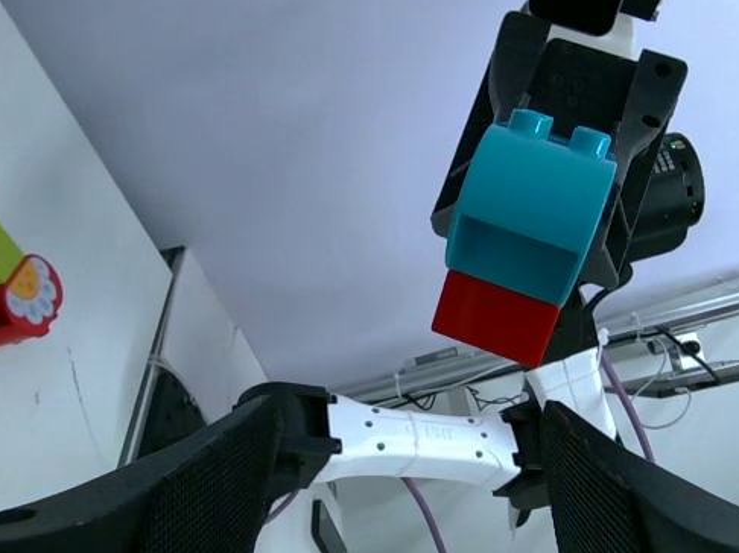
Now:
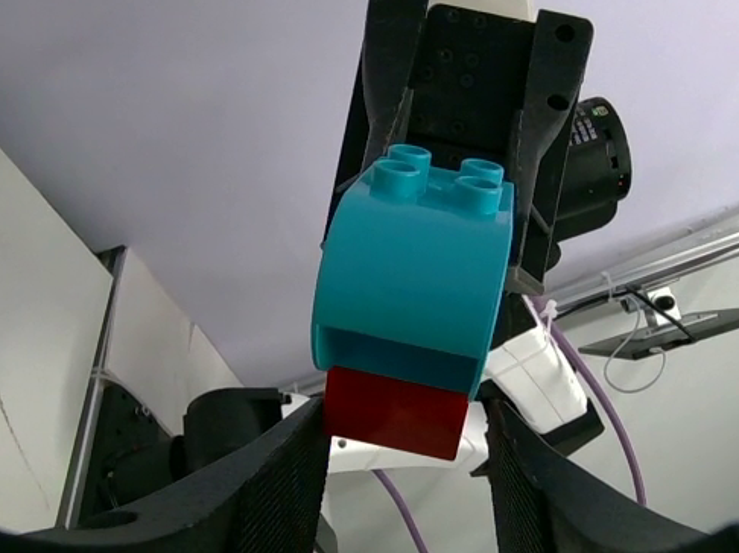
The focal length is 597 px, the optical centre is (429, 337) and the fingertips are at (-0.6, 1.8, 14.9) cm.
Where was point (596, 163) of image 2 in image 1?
[673, 191]
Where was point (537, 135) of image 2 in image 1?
[632, 140]
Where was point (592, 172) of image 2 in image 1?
[668, 199]
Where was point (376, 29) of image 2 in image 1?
[504, 48]
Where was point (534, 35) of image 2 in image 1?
[636, 69]
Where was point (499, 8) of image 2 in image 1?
[607, 47]
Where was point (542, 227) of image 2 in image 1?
[624, 226]
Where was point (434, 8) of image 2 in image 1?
[552, 40]
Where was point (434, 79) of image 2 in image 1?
[544, 97]
